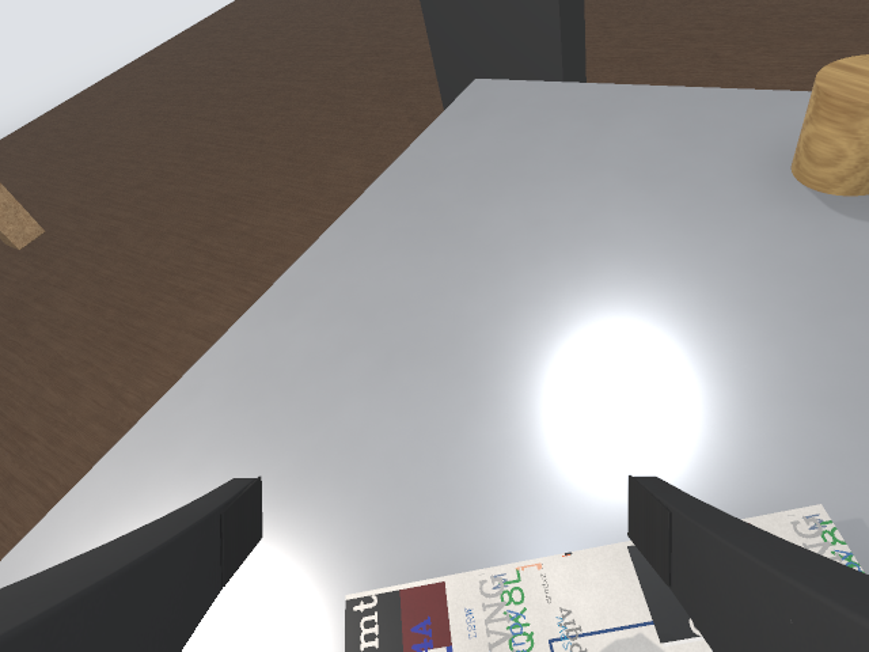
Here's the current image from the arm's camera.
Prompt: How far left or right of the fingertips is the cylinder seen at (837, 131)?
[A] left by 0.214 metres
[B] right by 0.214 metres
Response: [B] right by 0.214 metres

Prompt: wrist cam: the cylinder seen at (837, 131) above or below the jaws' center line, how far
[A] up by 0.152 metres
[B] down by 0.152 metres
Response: [A] up by 0.152 metres

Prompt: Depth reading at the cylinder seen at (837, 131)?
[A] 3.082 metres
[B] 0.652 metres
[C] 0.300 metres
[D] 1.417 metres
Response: [C] 0.300 metres

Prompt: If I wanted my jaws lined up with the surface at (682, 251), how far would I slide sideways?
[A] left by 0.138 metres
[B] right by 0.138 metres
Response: [B] right by 0.138 metres

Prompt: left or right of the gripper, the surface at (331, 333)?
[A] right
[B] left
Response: [B] left

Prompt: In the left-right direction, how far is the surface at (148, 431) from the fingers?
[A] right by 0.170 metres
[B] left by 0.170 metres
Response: [B] left by 0.170 metres

